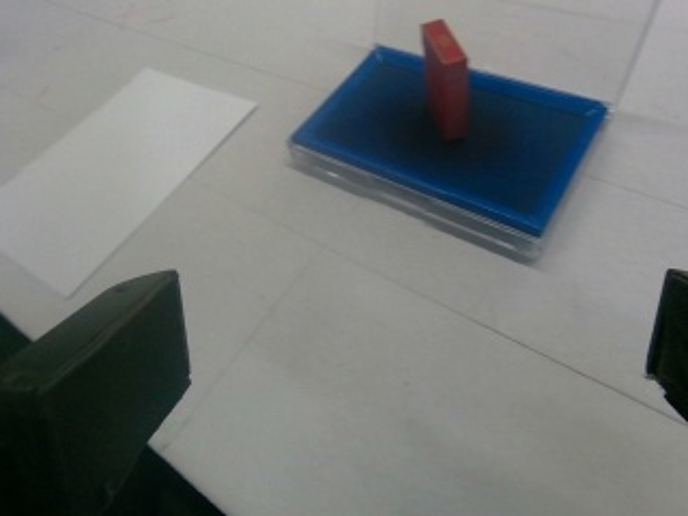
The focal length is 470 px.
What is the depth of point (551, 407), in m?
0.166
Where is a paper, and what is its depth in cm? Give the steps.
Pixel: (59, 218)
Edges: (14, 259), (188, 83)
Size in the image = sqrt((188 - 14)^2 + (259 - 83)^2) = 247 px
True size ≈ 14.7 cm
Distance from the camera = focal length * true size / size in the image = 470 * 14.7 / 247 = 28.0 cm
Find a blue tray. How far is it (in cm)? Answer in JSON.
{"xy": [499, 175], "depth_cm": 20.7}
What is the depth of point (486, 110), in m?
0.231
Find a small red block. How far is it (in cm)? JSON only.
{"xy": [446, 56], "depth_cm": 18.7}
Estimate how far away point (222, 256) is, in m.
0.225
